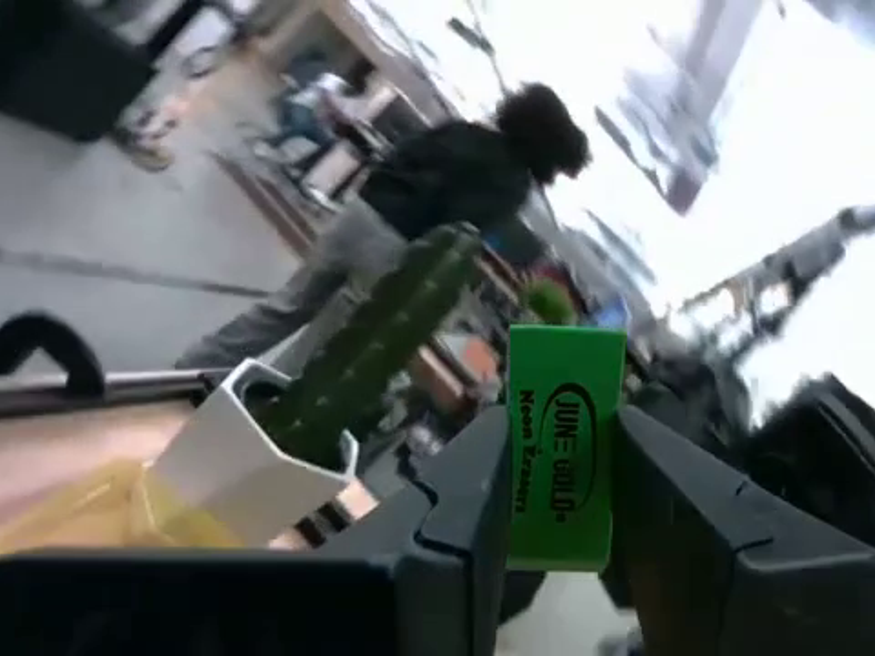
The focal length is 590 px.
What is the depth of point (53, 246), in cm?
222.4
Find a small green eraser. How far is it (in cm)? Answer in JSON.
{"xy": [566, 367], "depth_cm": 9.9}
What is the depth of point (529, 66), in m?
4.972
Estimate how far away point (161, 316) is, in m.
2.436
